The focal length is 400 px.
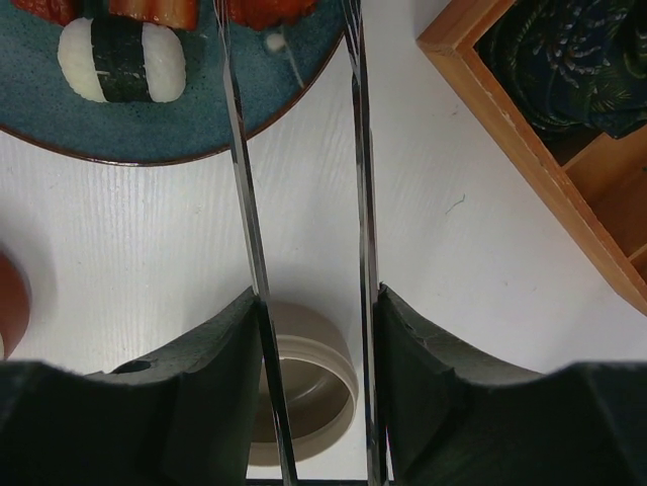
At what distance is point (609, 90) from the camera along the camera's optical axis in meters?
0.161

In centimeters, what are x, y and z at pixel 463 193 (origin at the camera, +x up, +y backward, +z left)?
(3.2, -25.2, -9.0)

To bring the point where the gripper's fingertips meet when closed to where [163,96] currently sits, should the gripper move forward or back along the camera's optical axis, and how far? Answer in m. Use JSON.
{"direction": "forward", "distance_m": 0.021}

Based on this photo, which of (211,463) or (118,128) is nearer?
(211,463)

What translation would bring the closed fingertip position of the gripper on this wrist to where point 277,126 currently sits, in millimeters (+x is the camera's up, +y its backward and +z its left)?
(82, -67, 23)

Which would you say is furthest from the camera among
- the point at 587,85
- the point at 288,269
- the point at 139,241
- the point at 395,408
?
the point at 288,269

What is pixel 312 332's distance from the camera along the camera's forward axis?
251 millimetres

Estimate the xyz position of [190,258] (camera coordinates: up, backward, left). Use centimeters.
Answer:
(-0.9, -25.0, 8.4)

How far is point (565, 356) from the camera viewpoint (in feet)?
1.132

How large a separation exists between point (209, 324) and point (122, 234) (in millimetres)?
164

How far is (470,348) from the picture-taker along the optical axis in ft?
0.284

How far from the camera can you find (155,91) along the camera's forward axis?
166mm

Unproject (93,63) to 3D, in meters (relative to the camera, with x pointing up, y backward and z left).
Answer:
(0.071, -0.154, 0.091)

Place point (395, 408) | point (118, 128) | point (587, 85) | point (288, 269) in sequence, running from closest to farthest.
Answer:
1. point (395, 408)
2. point (587, 85)
3. point (118, 128)
4. point (288, 269)

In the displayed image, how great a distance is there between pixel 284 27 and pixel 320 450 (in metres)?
0.266

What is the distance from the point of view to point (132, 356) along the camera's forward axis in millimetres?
283

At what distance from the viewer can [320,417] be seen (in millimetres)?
297

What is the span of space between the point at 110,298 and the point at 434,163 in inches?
8.80

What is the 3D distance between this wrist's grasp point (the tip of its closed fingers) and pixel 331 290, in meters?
0.128

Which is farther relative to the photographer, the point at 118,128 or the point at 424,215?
the point at 424,215

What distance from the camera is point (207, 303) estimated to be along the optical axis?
0.880 feet

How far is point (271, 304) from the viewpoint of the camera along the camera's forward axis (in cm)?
26.9

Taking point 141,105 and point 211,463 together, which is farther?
point 141,105

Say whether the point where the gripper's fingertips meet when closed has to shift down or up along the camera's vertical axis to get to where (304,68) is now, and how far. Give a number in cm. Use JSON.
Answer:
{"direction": "up", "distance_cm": 9.8}

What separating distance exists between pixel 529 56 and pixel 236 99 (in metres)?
0.134

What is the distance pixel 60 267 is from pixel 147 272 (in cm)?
5.1

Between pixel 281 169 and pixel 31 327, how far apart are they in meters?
0.199
